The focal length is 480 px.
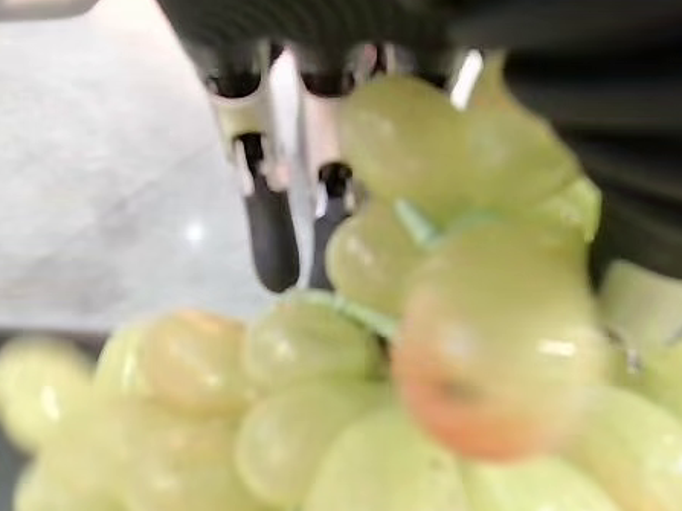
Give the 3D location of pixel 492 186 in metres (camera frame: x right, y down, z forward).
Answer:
(0.030, -0.014, 0.095)

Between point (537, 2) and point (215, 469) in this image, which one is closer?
point (537, 2)

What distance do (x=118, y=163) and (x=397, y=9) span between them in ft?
2.46

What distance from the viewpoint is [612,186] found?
0.194 ft

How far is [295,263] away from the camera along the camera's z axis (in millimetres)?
153

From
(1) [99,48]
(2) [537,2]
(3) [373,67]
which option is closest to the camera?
(2) [537,2]

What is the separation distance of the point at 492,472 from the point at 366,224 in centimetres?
5.4

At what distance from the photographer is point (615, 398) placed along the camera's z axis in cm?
8.1

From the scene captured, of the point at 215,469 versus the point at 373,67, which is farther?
the point at 373,67

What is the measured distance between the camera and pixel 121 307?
61.3cm

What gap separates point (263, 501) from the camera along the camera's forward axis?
0.08 meters

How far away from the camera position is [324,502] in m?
0.07

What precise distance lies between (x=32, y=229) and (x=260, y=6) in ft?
2.25

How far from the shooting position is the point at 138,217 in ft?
2.27

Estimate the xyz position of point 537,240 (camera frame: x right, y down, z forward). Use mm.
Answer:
(35, -3, 83)

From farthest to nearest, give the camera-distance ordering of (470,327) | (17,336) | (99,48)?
(99,48), (17,336), (470,327)

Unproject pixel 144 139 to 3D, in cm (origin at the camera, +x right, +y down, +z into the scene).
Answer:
(-30.1, -17.5, 78.1)

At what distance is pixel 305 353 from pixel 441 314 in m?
0.03

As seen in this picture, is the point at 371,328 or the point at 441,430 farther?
the point at 371,328

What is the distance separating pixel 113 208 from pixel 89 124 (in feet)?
0.57

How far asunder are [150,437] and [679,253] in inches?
3.73

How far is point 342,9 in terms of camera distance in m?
0.08

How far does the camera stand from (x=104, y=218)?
67.9cm
